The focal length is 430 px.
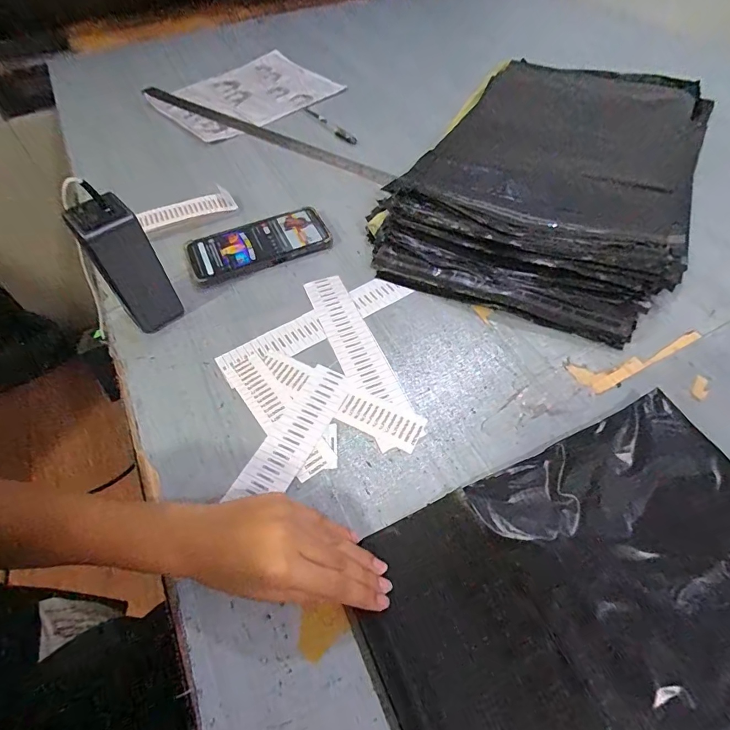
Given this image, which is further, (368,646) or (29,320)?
(29,320)

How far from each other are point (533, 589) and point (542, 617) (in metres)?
0.018

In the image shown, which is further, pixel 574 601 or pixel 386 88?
pixel 386 88

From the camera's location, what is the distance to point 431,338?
453 mm

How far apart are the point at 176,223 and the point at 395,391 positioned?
379 mm

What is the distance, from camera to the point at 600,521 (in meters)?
0.322

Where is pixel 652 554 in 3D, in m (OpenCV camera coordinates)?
(0.204, 0.135, 0.306)

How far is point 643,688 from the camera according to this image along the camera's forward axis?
26.7cm

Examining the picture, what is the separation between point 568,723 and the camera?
0.867 ft

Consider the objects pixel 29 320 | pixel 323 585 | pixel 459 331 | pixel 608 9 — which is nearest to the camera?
pixel 323 585

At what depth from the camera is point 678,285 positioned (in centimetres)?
47.8

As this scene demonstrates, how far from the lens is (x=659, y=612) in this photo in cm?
28.7

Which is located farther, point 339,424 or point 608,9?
point 608,9

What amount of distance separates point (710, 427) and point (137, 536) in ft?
1.588

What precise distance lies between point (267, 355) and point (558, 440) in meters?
0.288

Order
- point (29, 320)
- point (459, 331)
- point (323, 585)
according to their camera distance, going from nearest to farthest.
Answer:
point (323, 585) < point (459, 331) < point (29, 320)

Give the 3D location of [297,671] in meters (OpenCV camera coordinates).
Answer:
(-0.045, 0.205, 0.288)

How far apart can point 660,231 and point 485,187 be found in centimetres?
19.0

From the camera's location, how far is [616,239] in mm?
442

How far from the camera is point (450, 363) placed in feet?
1.420

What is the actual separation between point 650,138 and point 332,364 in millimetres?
519

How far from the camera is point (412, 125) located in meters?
1.547

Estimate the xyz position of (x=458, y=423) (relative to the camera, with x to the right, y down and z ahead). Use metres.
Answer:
(0.085, 0.054, 0.393)
